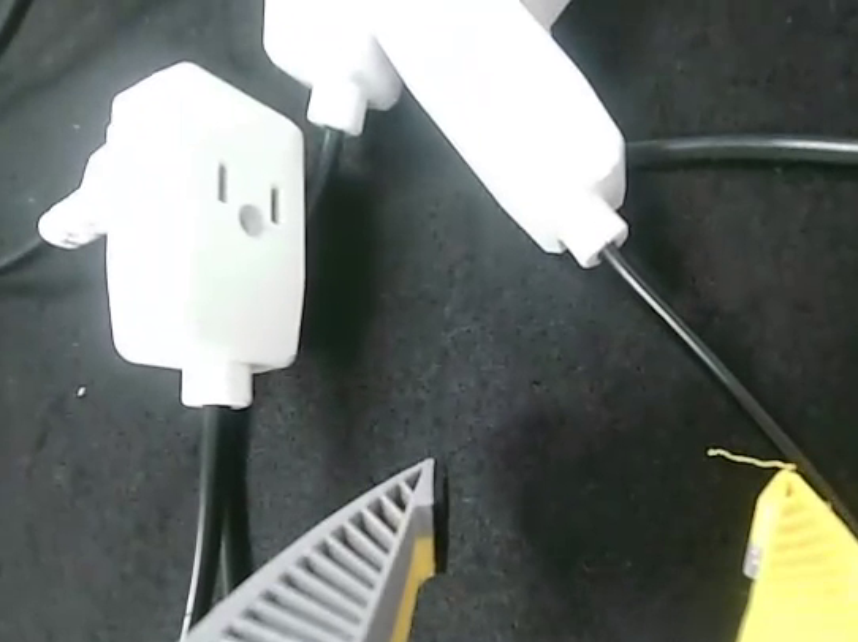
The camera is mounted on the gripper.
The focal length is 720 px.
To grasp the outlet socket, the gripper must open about 0.051 meters.
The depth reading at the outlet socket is 0.120 meters.
